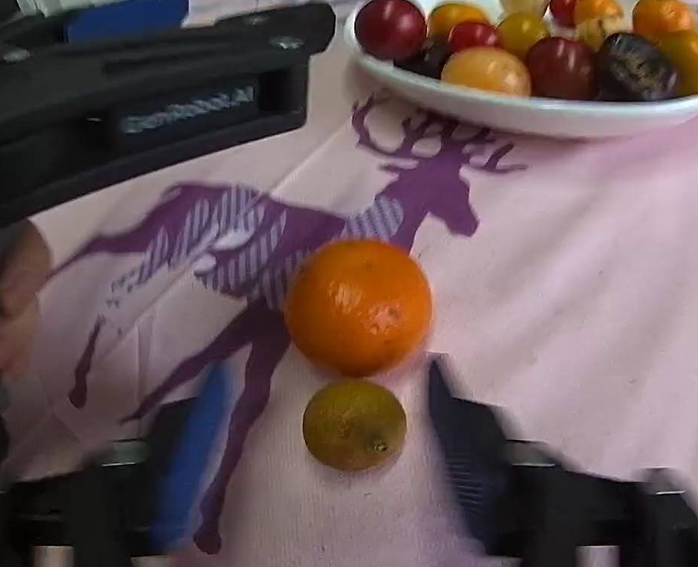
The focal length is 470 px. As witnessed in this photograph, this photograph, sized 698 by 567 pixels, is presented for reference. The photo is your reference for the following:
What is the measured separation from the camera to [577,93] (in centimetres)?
18.8

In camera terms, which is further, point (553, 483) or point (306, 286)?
point (306, 286)

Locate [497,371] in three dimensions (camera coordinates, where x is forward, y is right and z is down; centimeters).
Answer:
(14.4, 4.8, 2.9)

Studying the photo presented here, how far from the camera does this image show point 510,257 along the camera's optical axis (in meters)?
0.17

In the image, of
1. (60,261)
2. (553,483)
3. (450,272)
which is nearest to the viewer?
(553,483)

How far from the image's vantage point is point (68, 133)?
0.07m

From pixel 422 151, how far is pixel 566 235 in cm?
8.5

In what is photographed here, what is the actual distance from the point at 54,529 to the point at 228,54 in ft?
0.31

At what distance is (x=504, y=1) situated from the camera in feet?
0.92

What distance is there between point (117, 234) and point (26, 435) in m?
0.12

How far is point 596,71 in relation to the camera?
17.9cm

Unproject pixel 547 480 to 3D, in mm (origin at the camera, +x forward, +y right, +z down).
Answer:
(70, 34, 34)

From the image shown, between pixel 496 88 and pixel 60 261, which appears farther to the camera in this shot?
pixel 60 261

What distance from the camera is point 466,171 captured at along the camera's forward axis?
0.678 feet

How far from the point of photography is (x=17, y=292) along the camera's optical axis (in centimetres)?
10.5

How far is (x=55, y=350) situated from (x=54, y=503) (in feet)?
0.47

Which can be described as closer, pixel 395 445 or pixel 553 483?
pixel 553 483

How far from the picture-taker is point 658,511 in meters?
0.06

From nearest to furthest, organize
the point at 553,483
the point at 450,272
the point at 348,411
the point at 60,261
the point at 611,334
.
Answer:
the point at 553,483, the point at 348,411, the point at 611,334, the point at 450,272, the point at 60,261

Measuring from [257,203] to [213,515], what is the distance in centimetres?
14.4

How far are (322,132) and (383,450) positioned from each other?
0.598 ft

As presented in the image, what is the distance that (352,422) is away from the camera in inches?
4.68

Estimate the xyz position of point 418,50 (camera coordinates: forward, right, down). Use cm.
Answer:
(22.3, 3.8, -12.2)
